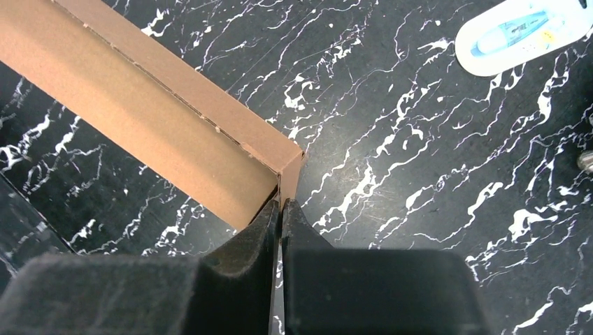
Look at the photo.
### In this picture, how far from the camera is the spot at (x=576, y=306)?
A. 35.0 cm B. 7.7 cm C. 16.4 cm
A

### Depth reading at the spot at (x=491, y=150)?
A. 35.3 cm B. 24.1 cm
A

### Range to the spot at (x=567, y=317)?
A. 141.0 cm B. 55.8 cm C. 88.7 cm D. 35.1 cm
D

